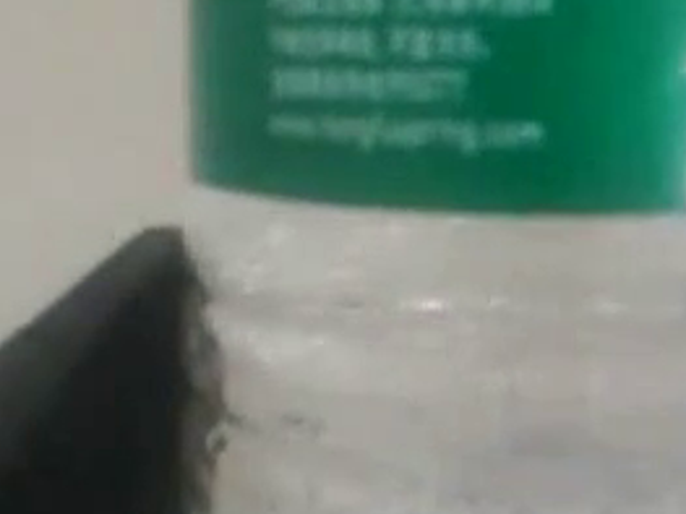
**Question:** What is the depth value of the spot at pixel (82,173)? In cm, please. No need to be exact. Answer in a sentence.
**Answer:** The depth of the spot at pixel (82,173) is 40 cm.

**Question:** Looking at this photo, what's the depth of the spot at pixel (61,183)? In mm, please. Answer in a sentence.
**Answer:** Along the camera's viewing axis, the spot at pixel (61,183) is 402 mm out.

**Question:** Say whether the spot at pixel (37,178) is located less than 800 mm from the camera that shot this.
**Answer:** yes

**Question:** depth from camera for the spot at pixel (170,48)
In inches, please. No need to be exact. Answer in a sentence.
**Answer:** From the viewpoint of this photo, the spot at pixel (170,48) is 15 in away.

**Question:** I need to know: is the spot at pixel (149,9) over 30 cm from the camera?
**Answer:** yes

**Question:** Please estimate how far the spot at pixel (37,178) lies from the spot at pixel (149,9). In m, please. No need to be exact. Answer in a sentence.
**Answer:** The Euclidean distance from the spot at pixel (37,178) to the spot at pixel (149,9) measures 0.06 m.

